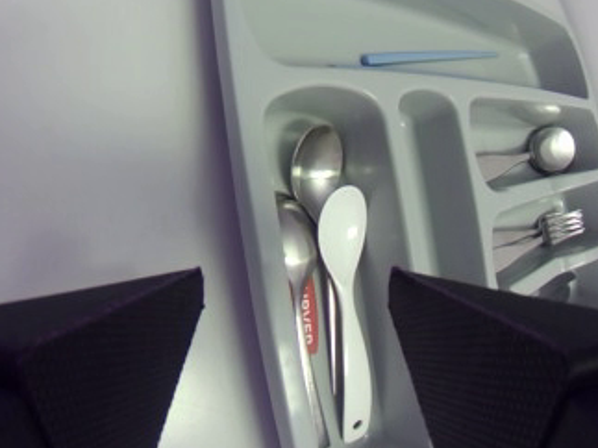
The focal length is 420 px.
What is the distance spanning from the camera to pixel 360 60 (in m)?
0.228

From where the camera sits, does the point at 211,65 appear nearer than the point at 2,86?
No

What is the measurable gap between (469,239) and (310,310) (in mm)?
90

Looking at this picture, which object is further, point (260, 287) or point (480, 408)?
point (260, 287)

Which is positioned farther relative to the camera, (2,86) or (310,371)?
(310,371)

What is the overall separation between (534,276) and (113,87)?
28.9 centimetres

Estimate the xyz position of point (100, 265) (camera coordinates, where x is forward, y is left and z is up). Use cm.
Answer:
(14.8, 7.5, -1.8)

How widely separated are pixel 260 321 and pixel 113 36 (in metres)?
0.133

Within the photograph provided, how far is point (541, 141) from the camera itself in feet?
1.051

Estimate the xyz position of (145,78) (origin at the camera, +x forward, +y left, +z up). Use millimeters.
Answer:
(163, 66, 60)

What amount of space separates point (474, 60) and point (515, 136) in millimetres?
73

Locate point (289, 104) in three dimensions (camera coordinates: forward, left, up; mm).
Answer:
(173, 4, 50)

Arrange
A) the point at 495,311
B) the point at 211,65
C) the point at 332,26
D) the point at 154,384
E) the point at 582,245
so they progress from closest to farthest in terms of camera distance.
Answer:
the point at 495,311 → the point at 154,384 → the point at 211,65 → the point at 332,26 → the point at 582,245

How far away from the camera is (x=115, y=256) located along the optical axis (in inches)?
5.98

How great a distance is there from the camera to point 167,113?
0.549 ft

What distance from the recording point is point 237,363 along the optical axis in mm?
174

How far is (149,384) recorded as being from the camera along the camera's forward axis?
0.085 meters

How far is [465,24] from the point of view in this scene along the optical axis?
28.7 cm

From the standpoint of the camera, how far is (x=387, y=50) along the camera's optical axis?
0.243 m

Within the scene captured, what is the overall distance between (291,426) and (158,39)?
0.171 m

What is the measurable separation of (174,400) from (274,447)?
0.055 meters

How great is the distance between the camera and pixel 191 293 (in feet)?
0.349

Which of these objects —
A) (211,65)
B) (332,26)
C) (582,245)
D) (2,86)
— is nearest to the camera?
(2,86)
